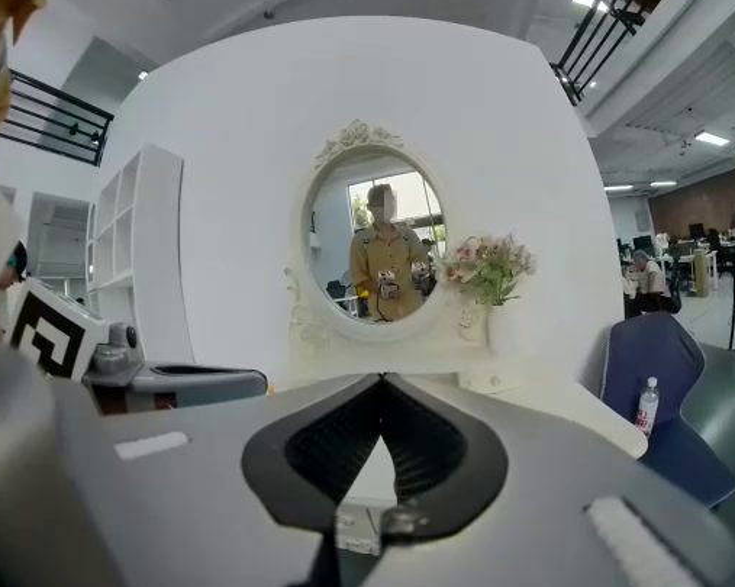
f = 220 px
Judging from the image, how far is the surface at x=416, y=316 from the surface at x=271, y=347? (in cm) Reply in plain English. Taking depth into account, the surface at x=416, y=316 and the surface at x=271, y=347 are 53.6 cm apart.
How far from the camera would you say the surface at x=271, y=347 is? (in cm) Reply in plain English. The depth of the surface at x=271, y=347 is 78.1 cm.
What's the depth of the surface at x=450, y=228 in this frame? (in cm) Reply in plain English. From the lens, the surface at x=450, y=228 is about 56.9 cm away.
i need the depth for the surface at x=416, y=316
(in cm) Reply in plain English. The range from the camera to the surface at x=416, y=316 is 62.4 cm.
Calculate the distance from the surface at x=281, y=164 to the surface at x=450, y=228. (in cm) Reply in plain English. The distance of the surface at x=281, y=164 from the surface at x=450, y=228 is about 63.3 cm.
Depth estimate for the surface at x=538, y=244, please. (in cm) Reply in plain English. From the look of it, the surface at x=538, y=244 is 53.9 cm from the camera.
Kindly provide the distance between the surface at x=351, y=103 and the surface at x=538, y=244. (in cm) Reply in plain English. In the real scene, the surface at x=351, y=103 and the surface at x=538, y=244 are separated by 78.7 cm, point to point.
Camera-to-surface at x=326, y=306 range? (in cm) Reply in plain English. From where the picture was taken, the surface at x=326, y=306 is about 70.0 cm away.
